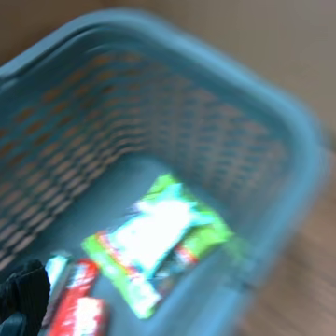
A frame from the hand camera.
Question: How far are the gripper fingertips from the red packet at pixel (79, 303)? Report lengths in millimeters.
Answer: My estimate: 372 mm.

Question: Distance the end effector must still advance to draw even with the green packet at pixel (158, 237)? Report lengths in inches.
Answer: Approximately 10.7 in.

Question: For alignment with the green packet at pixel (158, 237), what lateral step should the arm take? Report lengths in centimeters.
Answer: Probably 5.8 cm to the left.

